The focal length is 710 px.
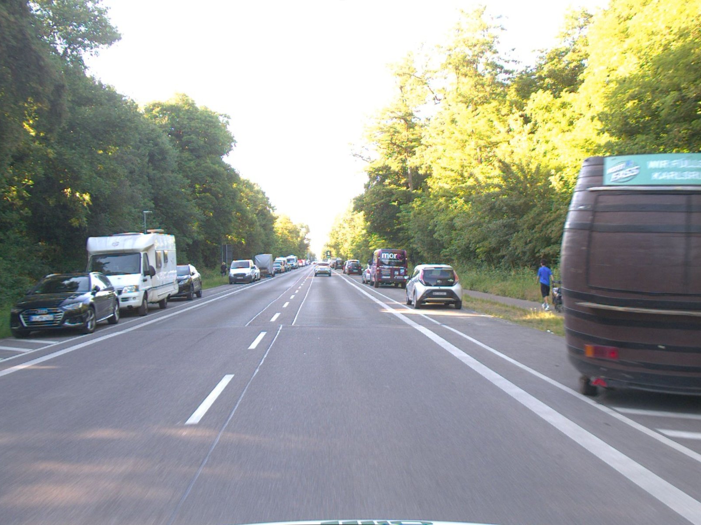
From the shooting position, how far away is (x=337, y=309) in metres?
23.1

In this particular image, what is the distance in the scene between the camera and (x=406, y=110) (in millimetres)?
72674

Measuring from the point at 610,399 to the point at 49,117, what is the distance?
18.1 m

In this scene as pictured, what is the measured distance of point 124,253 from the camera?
919 inches

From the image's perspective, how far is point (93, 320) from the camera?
56.8 feet

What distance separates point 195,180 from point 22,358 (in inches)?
2398

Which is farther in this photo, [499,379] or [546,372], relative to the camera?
[546,372]

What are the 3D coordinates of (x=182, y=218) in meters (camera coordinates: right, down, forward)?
(-15.23, -3.86, 63.98)

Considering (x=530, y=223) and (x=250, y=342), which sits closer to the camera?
(x=250, y=342)

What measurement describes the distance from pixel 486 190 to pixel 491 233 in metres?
3.35

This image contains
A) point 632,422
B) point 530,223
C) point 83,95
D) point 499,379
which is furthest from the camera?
point 530,223

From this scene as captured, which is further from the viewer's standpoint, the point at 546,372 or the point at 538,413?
the point at 546,372

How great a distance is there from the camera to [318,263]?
7669 centimetres

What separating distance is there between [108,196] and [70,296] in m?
18.9

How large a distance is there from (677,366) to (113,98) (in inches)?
1262

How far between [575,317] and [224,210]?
226 ft

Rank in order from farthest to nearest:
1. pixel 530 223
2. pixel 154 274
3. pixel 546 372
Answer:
1. pixel 530 223
2. pixel 154 274
3. pixel 546 372

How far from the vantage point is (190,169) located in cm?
7114

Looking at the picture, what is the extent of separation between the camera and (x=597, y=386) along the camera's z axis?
7.99 m

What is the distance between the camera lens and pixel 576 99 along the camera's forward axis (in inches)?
1376

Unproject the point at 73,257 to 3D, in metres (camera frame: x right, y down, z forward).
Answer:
(-15.42, -0.25, 39.19)

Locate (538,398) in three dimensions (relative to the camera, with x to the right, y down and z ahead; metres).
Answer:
(2.14, 1.48, 8.12)

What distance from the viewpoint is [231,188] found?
74241mm
